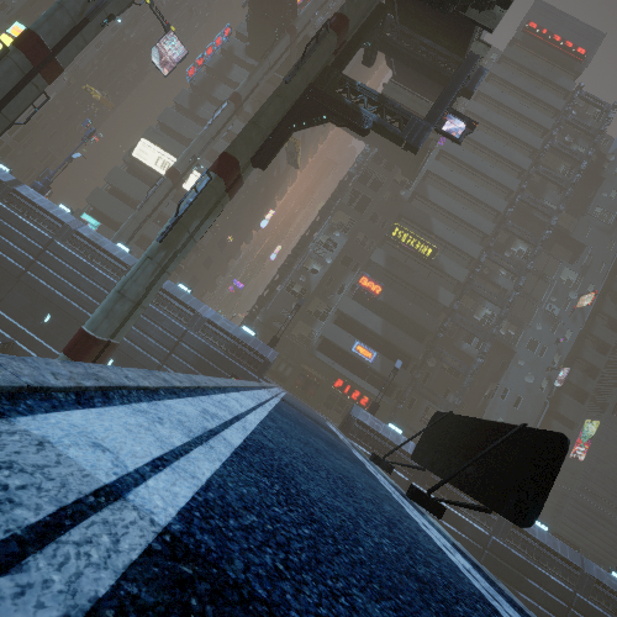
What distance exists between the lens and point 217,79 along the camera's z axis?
4620 centimetres

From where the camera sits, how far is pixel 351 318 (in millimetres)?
38288

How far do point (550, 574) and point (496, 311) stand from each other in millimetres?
23375

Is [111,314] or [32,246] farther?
[32,246]

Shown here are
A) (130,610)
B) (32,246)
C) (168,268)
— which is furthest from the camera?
(32,246)

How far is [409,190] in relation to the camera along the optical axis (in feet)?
145

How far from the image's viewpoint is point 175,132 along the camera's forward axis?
43689 millimetres

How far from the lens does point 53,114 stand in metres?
51.2

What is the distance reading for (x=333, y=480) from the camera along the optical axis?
4.72m

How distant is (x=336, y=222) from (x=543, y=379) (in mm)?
26627

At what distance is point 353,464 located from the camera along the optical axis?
8372 millimetres

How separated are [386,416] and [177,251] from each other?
2917 centimetres

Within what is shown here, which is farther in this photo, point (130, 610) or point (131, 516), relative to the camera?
point (131, 516)

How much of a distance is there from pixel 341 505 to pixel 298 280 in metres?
36.6

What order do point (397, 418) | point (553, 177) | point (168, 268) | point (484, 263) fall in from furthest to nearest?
point (553, 177)
point (484, 263)
point (397, 418)
point (168, 268)

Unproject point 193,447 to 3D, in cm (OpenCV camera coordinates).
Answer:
(-71, 84, 246)

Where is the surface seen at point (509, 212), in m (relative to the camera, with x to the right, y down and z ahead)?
(21.43, -10.28, 41.69)

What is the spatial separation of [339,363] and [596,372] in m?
28.8

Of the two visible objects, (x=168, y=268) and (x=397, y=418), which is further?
(x=397, y=418)

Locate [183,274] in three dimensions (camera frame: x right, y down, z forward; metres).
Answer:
(-14.05, -3.89, 44.23)

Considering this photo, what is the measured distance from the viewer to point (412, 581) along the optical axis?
9.12 ft

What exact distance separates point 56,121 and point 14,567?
218ft

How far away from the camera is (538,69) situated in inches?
1743
